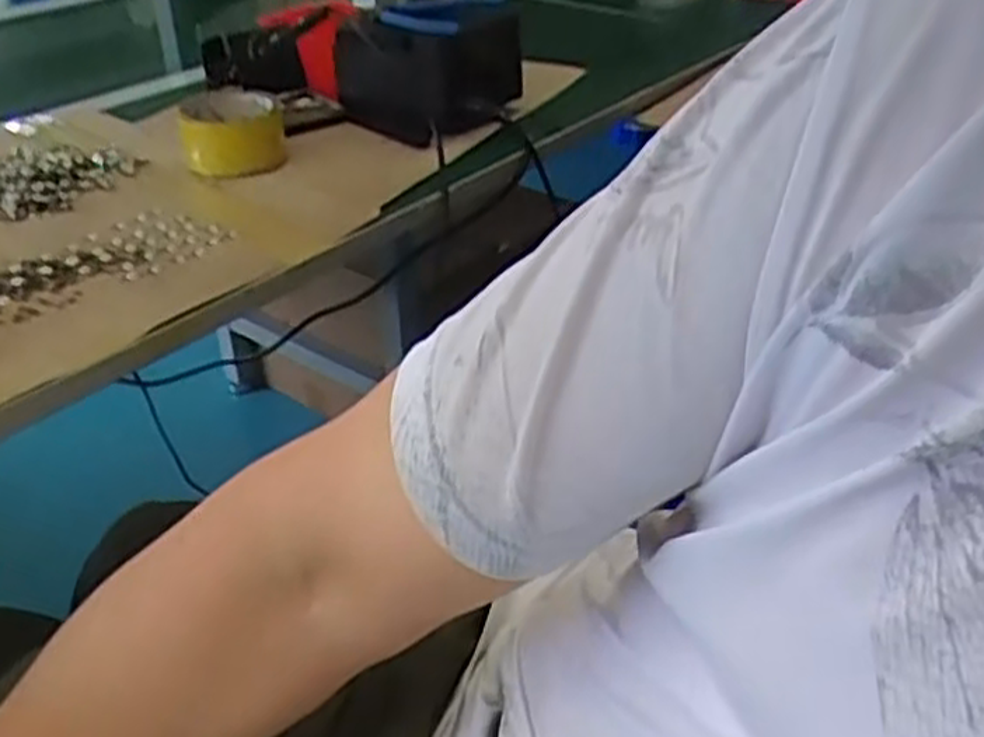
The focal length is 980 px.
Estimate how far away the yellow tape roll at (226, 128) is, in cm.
83.5
